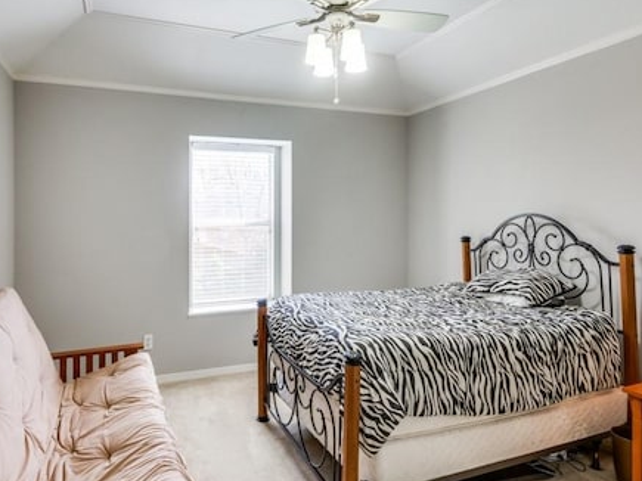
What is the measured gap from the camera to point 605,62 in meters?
2.92

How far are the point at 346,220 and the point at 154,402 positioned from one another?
2.69m

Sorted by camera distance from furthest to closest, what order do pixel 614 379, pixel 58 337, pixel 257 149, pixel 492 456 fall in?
pixel 257 149 → pixel 58 337 → pixel 614 379 → pixel 492 456

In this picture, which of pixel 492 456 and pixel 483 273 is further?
pixel 483 273

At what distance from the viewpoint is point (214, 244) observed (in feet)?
12.6

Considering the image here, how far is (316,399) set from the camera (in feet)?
7.35

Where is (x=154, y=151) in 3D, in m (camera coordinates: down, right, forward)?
(-0.72, -1.36, 3.42)

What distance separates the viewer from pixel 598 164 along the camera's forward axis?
117 inches

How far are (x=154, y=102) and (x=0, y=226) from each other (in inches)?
58.3

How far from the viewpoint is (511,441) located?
2.21 meters

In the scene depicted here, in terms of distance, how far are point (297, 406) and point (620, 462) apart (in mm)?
1674

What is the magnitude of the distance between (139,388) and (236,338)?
176cm

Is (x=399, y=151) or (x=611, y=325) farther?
(x=399, y=151)

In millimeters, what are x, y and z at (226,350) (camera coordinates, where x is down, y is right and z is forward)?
(962, -841, 3743)

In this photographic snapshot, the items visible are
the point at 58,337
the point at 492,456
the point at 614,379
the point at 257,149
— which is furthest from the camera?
the point at 257,149

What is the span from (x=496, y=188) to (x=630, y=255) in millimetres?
1161

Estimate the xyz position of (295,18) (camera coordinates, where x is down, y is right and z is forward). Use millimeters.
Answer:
(-1472, -184, 2940)

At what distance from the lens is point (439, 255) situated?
4.22 m

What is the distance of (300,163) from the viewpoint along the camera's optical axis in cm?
401

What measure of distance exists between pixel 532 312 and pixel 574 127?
1288 millimetres

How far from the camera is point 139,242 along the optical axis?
340 cm

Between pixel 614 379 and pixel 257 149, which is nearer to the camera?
pixel 614 379

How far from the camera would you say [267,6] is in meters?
2.78
